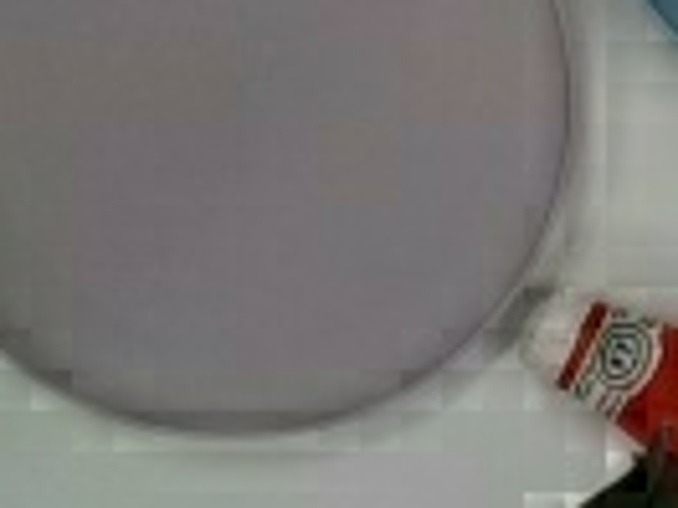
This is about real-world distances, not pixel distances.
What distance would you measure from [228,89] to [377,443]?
14.0 cm

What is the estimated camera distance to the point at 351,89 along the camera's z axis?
0.57m

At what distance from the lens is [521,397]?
0.59 m

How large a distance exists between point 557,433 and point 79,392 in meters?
0.17

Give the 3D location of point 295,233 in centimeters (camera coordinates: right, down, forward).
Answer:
(-1.5, -0.7, 57.7)

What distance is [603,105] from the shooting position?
1.912ft

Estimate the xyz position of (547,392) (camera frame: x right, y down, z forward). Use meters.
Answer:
(0.076, 0.052, 0.585)

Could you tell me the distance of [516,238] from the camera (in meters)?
0.57

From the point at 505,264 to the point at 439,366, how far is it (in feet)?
0.14

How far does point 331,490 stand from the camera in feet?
1.95

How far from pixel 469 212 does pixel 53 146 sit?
14.7 centimetres

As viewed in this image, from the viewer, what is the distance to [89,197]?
0.58m

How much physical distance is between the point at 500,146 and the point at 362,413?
0.11 metres

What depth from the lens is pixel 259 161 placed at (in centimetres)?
57.8

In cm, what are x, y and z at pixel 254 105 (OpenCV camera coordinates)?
(-3.0, -5.3, 57.7)

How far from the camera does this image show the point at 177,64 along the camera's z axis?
0.58 metres

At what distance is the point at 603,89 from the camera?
22.96 inches
